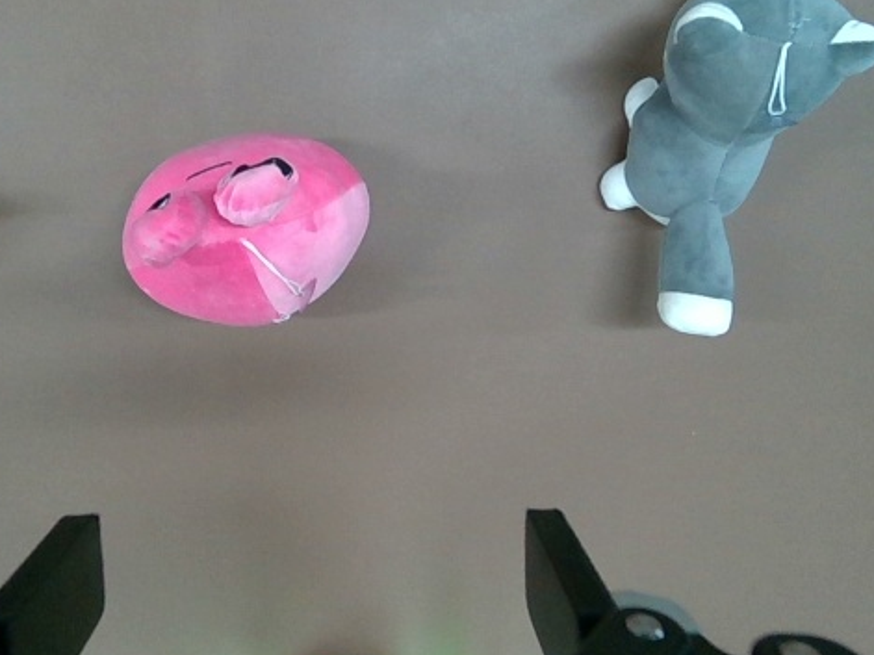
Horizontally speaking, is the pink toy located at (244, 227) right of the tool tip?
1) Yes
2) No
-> 2
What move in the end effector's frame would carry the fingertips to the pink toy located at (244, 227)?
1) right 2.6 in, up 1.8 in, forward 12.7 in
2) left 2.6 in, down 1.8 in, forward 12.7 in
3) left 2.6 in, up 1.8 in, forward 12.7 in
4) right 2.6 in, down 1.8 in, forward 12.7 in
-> 3
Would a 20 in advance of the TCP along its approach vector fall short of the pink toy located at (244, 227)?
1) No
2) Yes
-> 1
